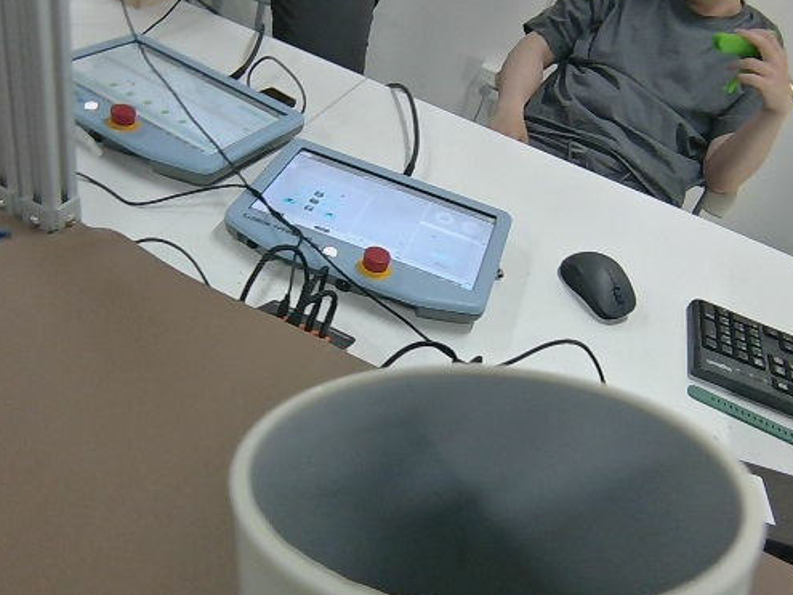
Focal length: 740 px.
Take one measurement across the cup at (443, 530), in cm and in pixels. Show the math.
True size ≈ 7.5 cm
Endpoints: (237, 530), (763, 530)
Size in pixels = 763 − 237 = 526 px
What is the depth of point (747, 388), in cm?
81.7
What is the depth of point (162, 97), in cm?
94.2
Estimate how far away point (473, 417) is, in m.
0.144
